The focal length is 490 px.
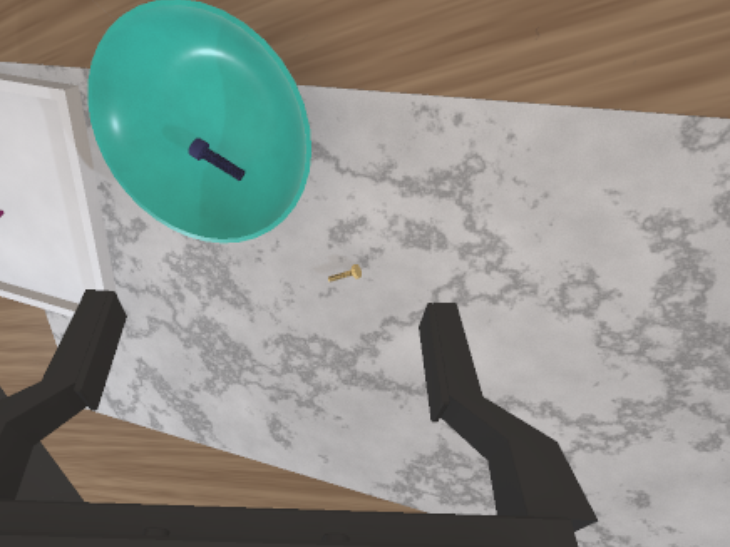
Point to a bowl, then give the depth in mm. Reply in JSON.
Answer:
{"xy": [210, 97], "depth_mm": 279}

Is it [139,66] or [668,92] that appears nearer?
[668,92]

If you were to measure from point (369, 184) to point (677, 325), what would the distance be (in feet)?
0.620

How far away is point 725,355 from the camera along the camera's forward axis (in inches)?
11.90

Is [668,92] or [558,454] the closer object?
[558,454]

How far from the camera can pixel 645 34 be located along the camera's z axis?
0.224m

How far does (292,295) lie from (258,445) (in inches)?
7.21

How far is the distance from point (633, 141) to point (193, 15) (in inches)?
9.03

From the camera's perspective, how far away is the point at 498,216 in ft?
0.937

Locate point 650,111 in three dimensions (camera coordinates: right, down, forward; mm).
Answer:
(133, -77, 241)

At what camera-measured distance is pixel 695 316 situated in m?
0.293

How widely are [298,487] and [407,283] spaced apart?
0.870ft

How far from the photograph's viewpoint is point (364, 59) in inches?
9.99

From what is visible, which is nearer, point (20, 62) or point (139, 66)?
point (139, 66)

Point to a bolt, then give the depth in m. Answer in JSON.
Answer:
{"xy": [352, 271], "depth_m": 0.319}

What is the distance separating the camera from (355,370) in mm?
378

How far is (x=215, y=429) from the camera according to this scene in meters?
0.464

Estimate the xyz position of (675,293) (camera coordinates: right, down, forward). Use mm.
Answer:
(166, 10, 288)

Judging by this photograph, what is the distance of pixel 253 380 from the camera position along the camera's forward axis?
413 millimetres
